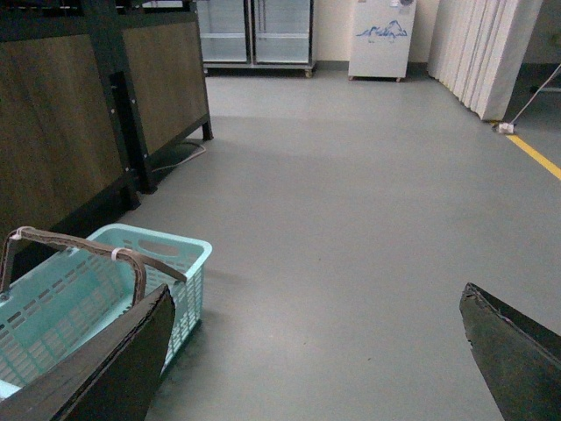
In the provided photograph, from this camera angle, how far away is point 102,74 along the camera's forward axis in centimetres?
101.1

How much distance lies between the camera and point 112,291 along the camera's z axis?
77.1 centimetres

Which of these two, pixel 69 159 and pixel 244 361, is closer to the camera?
pixel 244 361

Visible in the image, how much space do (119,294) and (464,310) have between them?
0.819 m

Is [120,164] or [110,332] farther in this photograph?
[120,164]

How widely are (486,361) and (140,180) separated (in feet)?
4.388

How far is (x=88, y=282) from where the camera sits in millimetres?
721

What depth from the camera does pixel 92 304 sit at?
73.3cm

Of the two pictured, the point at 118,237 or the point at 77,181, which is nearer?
the point at 118,237

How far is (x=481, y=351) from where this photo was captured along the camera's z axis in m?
0.089

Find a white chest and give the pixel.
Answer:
(381, 39)

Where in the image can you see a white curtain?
(482, 53)

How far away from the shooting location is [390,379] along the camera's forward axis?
0.666 meters

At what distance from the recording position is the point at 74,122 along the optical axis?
3.072 ft

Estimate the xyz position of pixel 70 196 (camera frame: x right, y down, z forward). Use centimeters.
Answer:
(-57.0, -4.8, 93.9)

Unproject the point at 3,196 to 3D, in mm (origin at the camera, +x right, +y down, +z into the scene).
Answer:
(-618, -42, 768)

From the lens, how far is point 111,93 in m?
1.057

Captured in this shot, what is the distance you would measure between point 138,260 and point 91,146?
68.3 cm

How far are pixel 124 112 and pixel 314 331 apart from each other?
35.11 inches
